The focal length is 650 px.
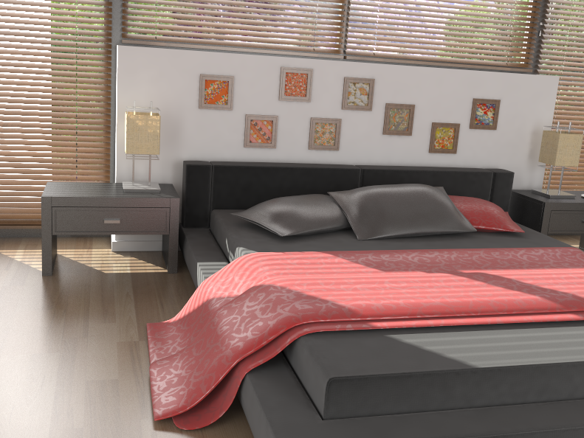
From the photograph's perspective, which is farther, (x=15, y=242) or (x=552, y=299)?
(x=15, y=242)

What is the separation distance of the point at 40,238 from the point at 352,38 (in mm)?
2386

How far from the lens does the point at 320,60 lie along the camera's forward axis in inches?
156

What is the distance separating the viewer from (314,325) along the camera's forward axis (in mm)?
2166

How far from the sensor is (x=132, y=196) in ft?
11.3

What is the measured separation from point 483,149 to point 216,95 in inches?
72.6

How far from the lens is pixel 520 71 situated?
15.4ft

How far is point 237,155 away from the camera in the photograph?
397cm

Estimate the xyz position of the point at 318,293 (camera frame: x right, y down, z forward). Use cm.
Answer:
(10, 27, 238)

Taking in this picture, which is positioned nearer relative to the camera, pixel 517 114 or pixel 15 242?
pixel 15 242

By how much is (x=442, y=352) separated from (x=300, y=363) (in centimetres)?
45

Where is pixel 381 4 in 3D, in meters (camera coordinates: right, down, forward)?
(0.59, -1.41, 4.28)

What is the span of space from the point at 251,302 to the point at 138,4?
7.70 ft

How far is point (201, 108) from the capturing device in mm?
3830

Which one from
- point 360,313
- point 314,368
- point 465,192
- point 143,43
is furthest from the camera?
point 465,192

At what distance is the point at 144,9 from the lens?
12.9 feet

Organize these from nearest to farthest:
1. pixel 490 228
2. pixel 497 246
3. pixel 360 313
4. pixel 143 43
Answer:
pixel 360 313, pixel 497 246, pixel 490 228, pixel 143 43

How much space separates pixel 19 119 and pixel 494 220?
9.24 feet

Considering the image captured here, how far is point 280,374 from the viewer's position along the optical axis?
2113mm

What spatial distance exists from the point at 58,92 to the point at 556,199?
318 centimetres

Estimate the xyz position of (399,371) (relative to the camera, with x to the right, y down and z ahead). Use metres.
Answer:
(0.31, 0.45, 1.93)

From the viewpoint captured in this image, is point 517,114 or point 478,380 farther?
point 517,114

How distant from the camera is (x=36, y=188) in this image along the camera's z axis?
156 inches
